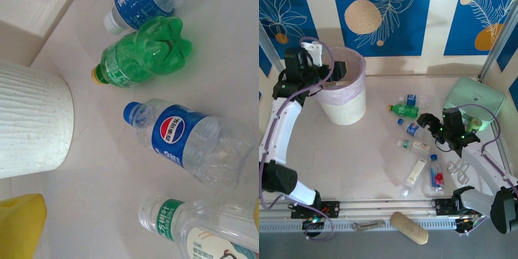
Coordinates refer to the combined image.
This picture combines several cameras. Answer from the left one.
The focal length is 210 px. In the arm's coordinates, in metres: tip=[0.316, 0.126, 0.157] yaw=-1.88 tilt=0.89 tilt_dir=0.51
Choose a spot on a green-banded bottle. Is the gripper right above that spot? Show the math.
Green-banded bottle: pixel (191, 226)
Spot straight below the gripper: (234, 180)
Offset right in the image: about -0.031 m
Offset up in the image: about -0.039 m
Image right, in the arm's axes = (cos(yaw), sin(yaw)) = (cos(-1.88), sin(-1.88)) = (-0.304, -0.953)
Image up, in the arm's axes = (-sin(yaw), cos(yaw)) = (0.953, -0.304)
Move = offset right * image right + offset up * image up = -0.031 * (-0.304, -0.953) + (-0.039) * (0.953, -0.304) = (-0.028, 0.041) m
New position = tip + move = (0.316, 0.126) + (-0.028, 0.041) = (0.288, 0.167) m
Length of the move = sqrt((-0.028)^2 + 0.041^2) = 0.050 m
Lined up (within 0.02 m)? 0.050 >= 0.02, so no
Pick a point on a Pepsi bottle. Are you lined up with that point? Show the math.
Pepsi bottle: pixel (191, 140)
Spot straight below the gripper: (234, 180)
Offset right in the image: about -0.029 m
Offset up in the image: about 0.033 m
Image right, in the arm's axes = (cos(yaw), sin(yaw)) = (cos(-1.88), sin(-1.88)) = (-0.304, -0.953)
Image up, in the arm's axes = (-sin(yaw), cos(yaw)) = (0.953, -0.304)
Move = offset right * image right + offset up * image up = -0.029 * (-0.304, -0.953) + 0.033 * (0.953, -0.304) = (0.040, 0.018) m
New position = tip + move = (0.316, 0.126) + (0.040, 0.018) = (0.356, 0.144) m
Length of the move = sqrt(0.040^2 + 0.018^2) = 0.044 m
Lined up (within 0.02 m)? 0.044 >= 0.02, so no
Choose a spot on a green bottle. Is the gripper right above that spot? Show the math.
Green bottle: pixel (143, 54)
Spot straight below the gripper: (234, 180)
Offset right in the image: about -0.082 m
Offset up in the image: about 0.123 m
Image right, in the arm's axes = (cos(yaw), sin(yaw)) = (cos(-1.88), sin(-1.88)) = (-0.304, -0.953)
Image up, in the arm's axes = (-sin(yaw), cos(yaw)) = (0.953, -0.304)
Move = offset right * image right + offset up * image up = -0.082 * (-0.304, -0.953) + 0.123 * (0.953, -0.304) = (0.142, 0.041) m
New position = tip + move = (0.316, 0.126) + (0.142, 0.041) = (0.458, 0.167) m
Length of the move = sqrt(0.142^2 + 0.041^2) = 0.148 m
Lined up (within 0.02 m)? 0.148 >= 0.02, so no
